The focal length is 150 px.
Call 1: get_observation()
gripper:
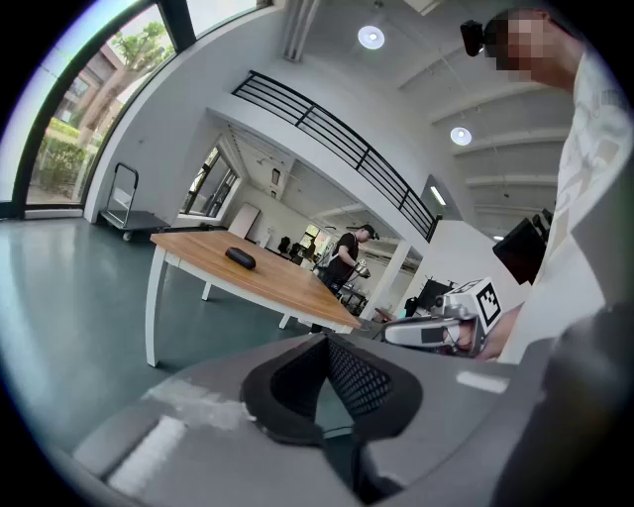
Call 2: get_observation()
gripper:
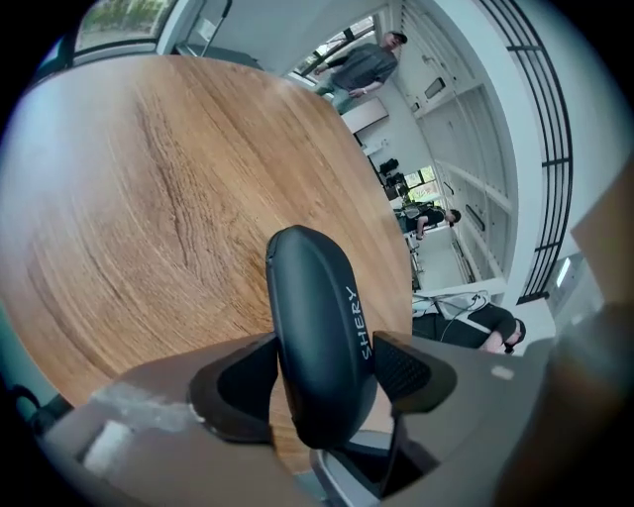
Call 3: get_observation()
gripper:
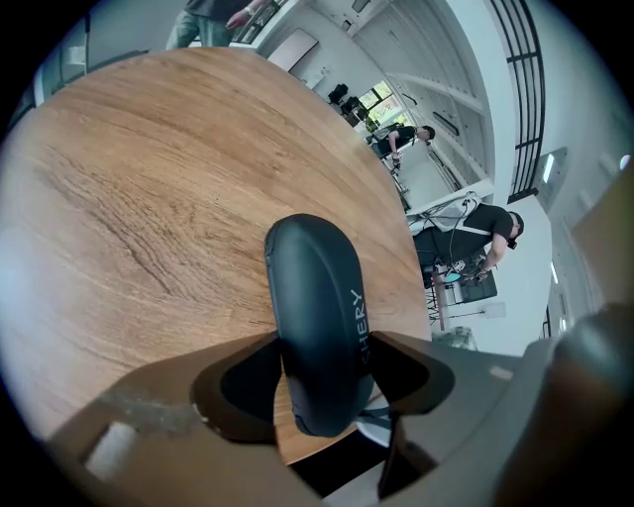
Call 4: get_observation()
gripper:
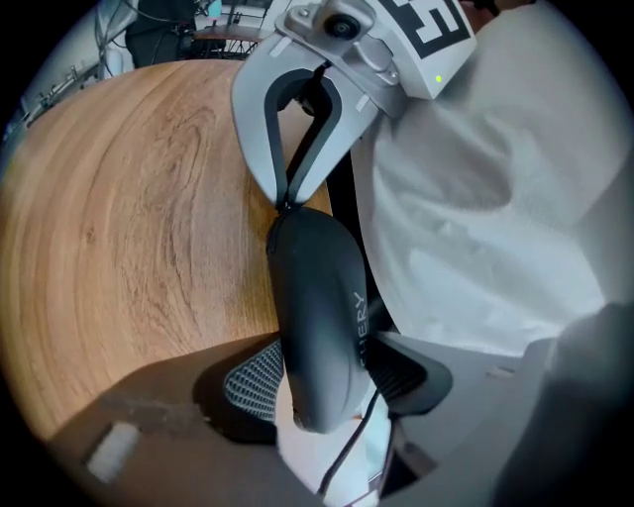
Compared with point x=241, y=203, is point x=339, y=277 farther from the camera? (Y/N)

N

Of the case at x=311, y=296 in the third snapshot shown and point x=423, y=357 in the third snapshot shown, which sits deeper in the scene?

case at x=311, y=296 in the third snapshot shown

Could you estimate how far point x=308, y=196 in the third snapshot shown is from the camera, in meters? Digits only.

0.18

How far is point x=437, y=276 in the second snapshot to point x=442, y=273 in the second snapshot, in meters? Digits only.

0.16

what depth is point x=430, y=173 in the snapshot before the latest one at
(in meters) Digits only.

3.14

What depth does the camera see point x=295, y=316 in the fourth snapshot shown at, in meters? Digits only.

0.09

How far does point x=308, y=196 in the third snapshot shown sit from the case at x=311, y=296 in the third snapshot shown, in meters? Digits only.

0.14

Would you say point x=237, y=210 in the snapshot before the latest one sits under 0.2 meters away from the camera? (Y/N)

Y

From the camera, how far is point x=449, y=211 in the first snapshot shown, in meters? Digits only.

3.71

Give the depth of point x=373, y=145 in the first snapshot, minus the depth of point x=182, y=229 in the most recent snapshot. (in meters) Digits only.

2.51

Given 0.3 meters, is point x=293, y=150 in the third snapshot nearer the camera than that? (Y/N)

Y

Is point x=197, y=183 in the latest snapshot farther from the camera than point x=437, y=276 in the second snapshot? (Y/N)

N

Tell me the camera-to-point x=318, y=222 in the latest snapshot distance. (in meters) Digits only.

0.10

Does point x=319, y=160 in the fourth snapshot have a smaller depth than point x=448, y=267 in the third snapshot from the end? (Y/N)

Y

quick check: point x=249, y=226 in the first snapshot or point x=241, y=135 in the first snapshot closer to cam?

point x=241, y=135 in the first snapshot

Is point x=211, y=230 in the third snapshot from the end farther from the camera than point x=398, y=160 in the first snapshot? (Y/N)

N

